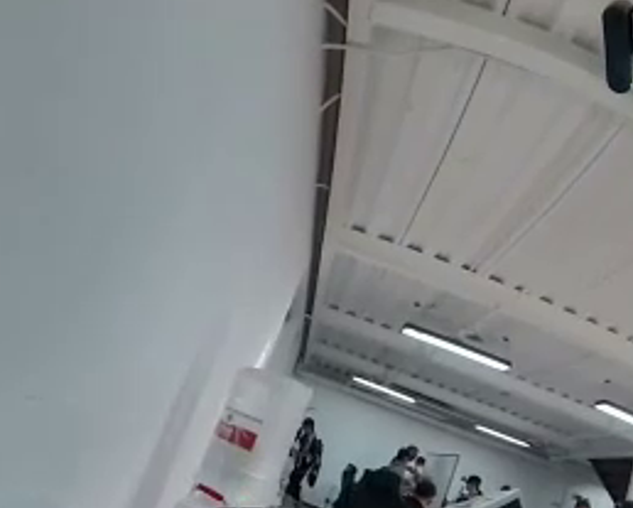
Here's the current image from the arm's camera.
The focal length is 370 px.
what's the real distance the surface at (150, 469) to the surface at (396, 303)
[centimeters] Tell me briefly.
The real-world distance between the surface at (150, 469) and the surface at (396, 303) is approximately 355.9 centimeters.
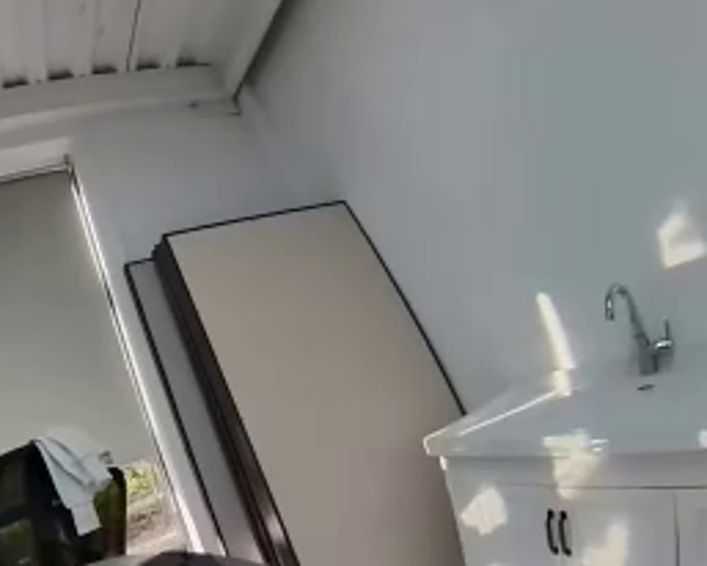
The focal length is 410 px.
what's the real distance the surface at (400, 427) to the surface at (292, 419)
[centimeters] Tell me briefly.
The real-world distance between the surface at (400, 427) and the surface at (292, 419) is approximately 44.9 centimeters.
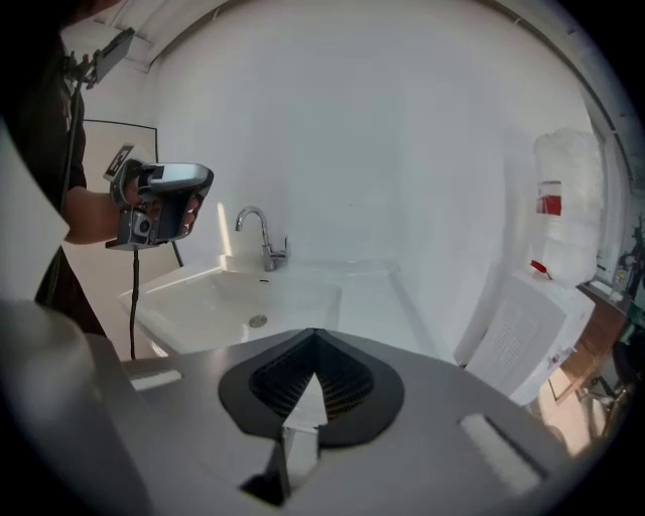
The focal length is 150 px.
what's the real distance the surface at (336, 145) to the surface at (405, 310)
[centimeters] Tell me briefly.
The real-world distance between the surface at (336, 145) and the surface at (405, 310) is approximately 61.0 centimeters.
